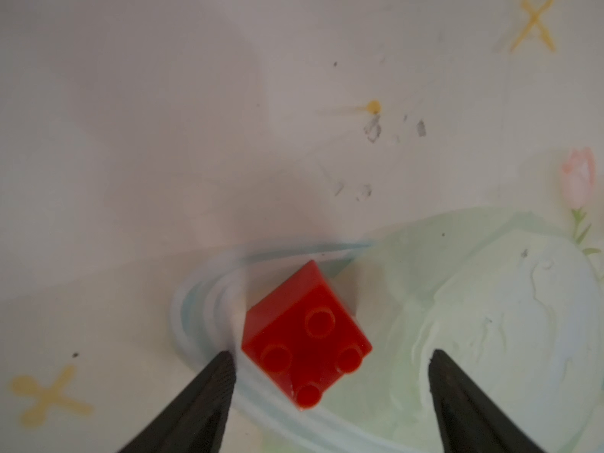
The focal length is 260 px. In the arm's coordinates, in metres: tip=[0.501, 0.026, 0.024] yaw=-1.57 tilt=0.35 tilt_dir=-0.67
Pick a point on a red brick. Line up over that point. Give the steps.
Red brick: pixel (304, 337)
Where the gripper would land: (334, 366)
Offset right in the picture: about -0.011 m
Offset up in the picture: about 0.015 m
Picture right, in the arm's axes = (cos(yaw), sin(yaw)) = (cos(-1.57), sin(-1.57)) = (0.001, -1.000)
Picture up, in the arm's axes = (-sin(yaw), cos(yaw)) = (1.000, 0.001)
Move = offset right * picture right + offset up * picture up = -0.011 * (0.001, -1.000) + 0.015 * (1.000, 0.001) = (0.015, 0.011) m
Goal = tip + move = (0.501, 0.026) + (0.015, 0.011) = (0.516, 0.037) m
Distance to move = sqrt(0.015^2 + 0.011^2) = 0.019 m
Already lined up (within 0.02 m)? 0.019 < 0.02, so yes
